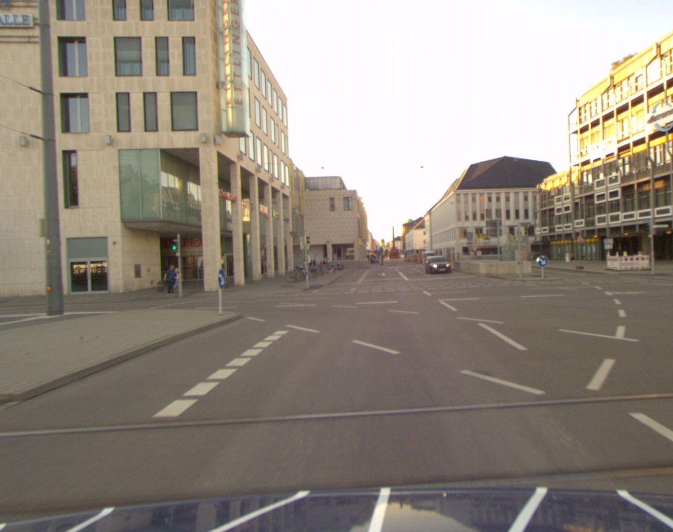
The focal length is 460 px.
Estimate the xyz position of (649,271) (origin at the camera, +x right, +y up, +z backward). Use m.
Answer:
(21.29, -0.39, -29.00)

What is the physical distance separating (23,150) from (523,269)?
1316 inches

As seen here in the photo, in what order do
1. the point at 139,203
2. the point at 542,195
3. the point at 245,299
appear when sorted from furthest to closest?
1. the point at 542,195
2. the point at 139,203
3. the point at 245,299

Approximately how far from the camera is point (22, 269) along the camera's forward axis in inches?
1217

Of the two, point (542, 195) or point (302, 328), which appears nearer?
point (302, 328)

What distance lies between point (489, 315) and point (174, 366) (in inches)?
317

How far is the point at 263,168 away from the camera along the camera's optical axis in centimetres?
4300

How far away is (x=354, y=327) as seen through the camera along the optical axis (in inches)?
440

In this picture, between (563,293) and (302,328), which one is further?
(563,293)

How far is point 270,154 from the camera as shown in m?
45.7

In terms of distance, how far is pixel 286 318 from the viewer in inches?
546

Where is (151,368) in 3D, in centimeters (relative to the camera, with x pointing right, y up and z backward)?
(-283, -161, -768)

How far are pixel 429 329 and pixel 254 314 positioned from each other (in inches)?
279

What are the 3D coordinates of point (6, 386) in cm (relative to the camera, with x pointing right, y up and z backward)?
(-422, -156, -657)

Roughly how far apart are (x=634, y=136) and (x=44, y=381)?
4947cm

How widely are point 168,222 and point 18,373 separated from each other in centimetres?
2575

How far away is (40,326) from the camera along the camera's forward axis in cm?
1413

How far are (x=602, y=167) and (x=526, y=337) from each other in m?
50.5

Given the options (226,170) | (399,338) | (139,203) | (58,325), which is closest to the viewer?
(399,338)

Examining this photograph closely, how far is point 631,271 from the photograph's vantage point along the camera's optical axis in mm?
30101

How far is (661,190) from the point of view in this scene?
136 feet

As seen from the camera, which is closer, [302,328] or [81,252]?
[302,328]

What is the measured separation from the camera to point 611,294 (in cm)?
1529
